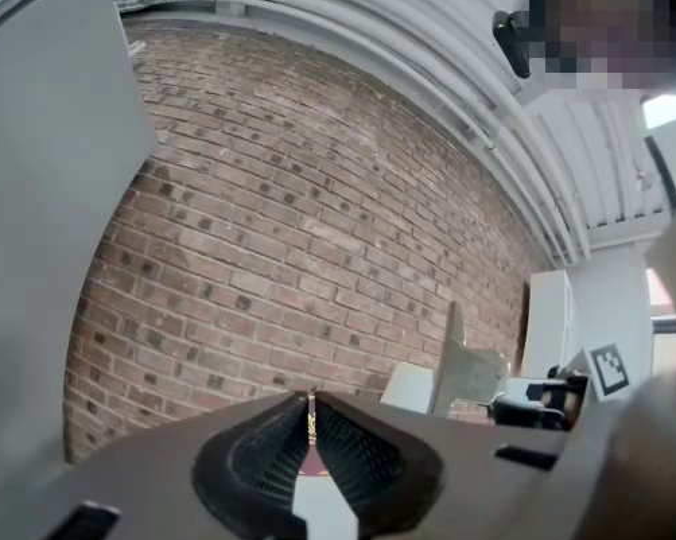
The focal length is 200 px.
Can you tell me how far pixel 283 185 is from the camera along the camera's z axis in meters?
0.61

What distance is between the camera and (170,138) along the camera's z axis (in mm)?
477

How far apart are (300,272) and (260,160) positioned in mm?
394

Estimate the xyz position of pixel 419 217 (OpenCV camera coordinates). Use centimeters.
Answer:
(34.7, -22.4, 84.4)

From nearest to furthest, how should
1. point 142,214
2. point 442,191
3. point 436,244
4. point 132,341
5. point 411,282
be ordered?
point 132,341 < point 142,214 < point 411,282 < point 436,244 < point 442,191

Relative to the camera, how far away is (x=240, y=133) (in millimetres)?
580

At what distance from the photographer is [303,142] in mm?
674

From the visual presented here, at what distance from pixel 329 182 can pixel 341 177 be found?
0.06 metres

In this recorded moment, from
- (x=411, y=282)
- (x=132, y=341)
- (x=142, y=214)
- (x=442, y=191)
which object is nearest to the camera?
(x=132, y=341)

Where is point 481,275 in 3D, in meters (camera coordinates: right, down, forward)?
(0.769, 0.017, 0.996)

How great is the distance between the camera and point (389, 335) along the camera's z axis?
0.69 meters

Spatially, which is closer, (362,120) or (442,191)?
(362,120)

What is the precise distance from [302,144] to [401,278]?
0.60 m

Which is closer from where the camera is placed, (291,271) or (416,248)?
(291,271)

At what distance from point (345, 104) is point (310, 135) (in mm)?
309

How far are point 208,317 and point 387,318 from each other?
0.57 metres

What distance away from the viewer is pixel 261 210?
57.1 centimetres

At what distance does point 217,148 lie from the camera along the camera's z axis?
1.772 feet

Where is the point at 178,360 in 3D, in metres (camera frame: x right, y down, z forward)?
(-0.419, 0.237, 0.405)

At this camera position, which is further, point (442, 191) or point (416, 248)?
point (442, 191)

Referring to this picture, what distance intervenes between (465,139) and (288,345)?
5.577ft

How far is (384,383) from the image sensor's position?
2.143 feet

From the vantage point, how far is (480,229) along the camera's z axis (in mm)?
1060
